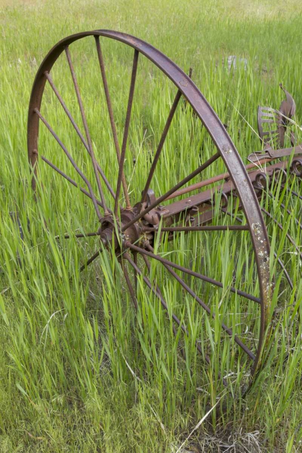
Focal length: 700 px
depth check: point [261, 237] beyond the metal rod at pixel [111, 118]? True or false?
False.
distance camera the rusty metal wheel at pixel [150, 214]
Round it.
8 feet.
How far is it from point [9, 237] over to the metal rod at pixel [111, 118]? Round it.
2 feet.
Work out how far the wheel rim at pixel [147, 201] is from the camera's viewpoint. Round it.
8 feet.
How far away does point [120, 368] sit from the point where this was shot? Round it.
7 feet.
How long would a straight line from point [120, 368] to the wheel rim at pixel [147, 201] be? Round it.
2 feet.
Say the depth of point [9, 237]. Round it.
8 feet.
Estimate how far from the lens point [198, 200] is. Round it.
8 feet.
